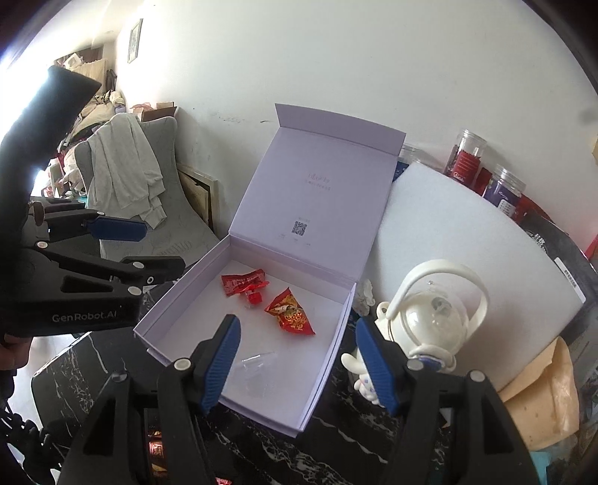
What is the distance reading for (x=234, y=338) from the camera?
101 mm

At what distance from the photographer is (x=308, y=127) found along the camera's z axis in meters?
0.36

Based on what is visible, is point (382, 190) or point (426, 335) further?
point (382, 190)

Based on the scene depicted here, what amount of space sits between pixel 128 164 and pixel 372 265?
0.87 meters

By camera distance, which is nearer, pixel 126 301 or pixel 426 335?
pixel 126 301

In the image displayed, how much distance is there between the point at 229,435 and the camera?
19.8cm

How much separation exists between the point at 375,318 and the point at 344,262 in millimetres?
104

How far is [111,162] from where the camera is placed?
57.4cm

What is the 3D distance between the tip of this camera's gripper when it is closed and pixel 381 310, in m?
0.13

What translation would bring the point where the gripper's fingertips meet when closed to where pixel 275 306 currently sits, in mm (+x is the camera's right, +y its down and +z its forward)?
(-32, 32, 188)

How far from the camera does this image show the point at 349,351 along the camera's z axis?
0.31 metres

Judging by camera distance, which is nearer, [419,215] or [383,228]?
[419,215]

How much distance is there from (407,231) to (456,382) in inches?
10.31

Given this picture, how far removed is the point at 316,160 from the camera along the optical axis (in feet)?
1.18

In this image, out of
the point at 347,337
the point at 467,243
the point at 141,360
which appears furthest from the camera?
the point at 347,337

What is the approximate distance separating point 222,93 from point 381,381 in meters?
0.88

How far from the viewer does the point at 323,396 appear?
0.25 meters

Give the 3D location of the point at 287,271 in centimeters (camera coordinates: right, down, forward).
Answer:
(-1.6, 2.2, 36.9)

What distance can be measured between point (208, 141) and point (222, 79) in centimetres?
26.7

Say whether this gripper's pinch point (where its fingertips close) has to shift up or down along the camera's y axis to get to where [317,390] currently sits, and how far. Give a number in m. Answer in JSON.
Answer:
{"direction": "down", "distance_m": 0.108}

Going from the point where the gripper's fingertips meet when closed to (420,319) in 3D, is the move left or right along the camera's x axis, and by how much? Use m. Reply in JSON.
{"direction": "right", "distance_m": 0.105}

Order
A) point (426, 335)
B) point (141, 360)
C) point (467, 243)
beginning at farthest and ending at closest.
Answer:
point (141, 360) > point (467, 243) > point (426, 335)

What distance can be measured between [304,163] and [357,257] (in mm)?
180

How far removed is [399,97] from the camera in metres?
0.35

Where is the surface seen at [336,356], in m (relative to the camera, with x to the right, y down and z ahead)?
(0.055, 0.138, 0.299)

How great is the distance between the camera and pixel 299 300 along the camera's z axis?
0.36 m

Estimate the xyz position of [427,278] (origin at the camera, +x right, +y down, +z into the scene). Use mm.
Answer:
(159, 24, 251)
